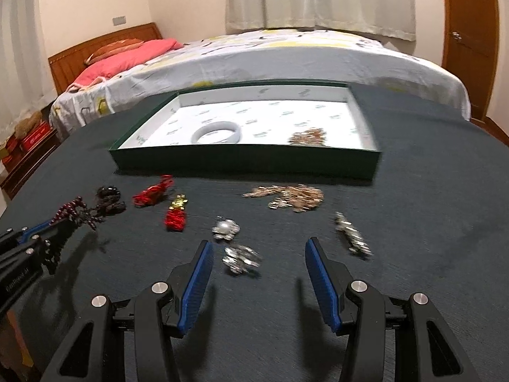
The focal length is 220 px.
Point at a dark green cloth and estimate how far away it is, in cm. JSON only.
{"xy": [434, 236], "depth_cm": 13.8}
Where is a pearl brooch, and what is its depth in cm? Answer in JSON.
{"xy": [225, 228], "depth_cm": 16.8}
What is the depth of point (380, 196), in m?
0.180
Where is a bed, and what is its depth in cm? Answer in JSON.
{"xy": [274, 55], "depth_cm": 51.4}
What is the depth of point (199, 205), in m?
0.198
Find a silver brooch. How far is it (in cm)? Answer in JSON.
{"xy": [240, 256], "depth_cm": 14.4}
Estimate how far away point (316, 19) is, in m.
1.355
